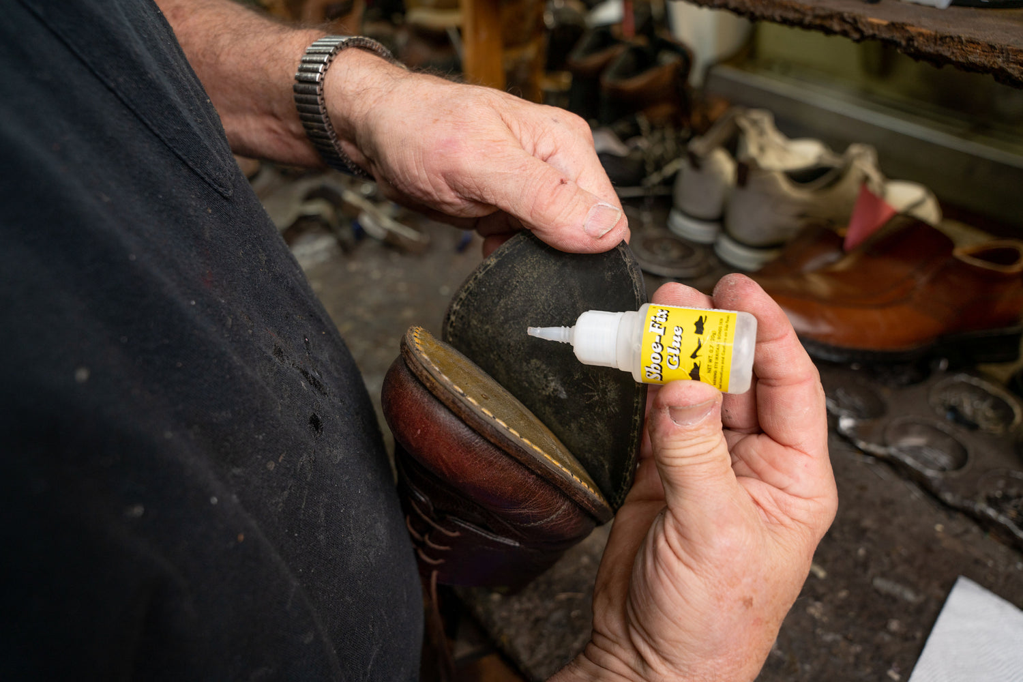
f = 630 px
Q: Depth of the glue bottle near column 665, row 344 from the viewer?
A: 20.1 cm
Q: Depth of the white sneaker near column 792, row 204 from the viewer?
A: 47.8 cm
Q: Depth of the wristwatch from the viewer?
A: 28.2 cm
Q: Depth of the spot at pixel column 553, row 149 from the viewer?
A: 25.7 cm
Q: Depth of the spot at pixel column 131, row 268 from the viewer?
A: 16.7 cm
